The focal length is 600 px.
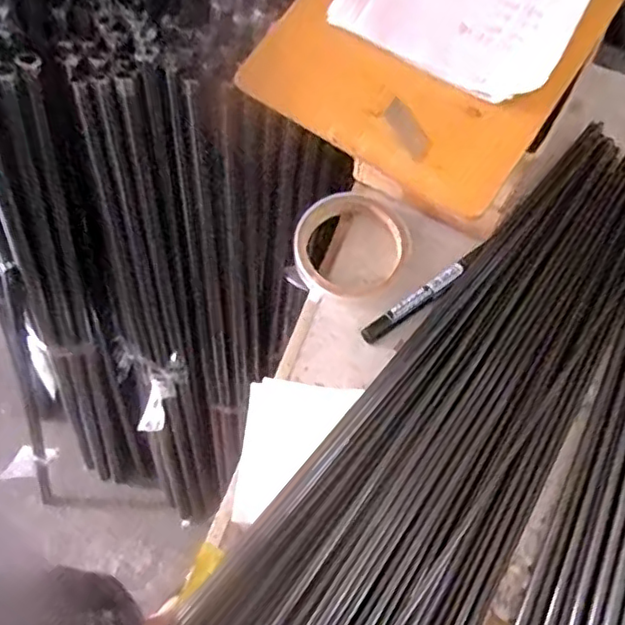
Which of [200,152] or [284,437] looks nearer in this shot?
[284,437]

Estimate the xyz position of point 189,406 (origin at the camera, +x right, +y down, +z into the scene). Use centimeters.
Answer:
(-19.8, 16.6, 98.0)

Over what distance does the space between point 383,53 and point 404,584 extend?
37.3cm

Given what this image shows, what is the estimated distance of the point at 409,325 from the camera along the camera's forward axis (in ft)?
1.623

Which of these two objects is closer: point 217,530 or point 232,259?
point 217,530

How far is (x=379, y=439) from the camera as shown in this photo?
1.447 feet

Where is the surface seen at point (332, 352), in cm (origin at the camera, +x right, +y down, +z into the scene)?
(1.8, 3.9, 48.9)

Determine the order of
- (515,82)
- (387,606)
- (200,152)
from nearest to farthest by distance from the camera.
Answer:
(387,606)
(515,82)
(200,152)

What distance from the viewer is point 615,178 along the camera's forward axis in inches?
21.36

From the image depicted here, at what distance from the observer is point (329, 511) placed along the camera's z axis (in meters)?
0.422

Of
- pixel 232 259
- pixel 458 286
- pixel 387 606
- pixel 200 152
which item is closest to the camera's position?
pixel 387 606

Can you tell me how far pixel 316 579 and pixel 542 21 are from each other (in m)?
0.423

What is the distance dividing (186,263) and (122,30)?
0.895ft

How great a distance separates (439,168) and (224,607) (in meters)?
0.337

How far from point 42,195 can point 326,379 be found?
0.467 meters

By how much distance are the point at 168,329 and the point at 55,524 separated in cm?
61.2

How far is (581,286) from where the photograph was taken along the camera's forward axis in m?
0.500

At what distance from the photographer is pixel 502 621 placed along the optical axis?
40.2cm

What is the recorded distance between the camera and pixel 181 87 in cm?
71.5

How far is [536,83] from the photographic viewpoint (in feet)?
1.453

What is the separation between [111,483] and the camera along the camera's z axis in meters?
1.222

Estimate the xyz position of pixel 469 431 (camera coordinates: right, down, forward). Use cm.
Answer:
(12.2, 9.6, 44.9)

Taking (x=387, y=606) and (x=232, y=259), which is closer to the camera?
(x=387, y=606)
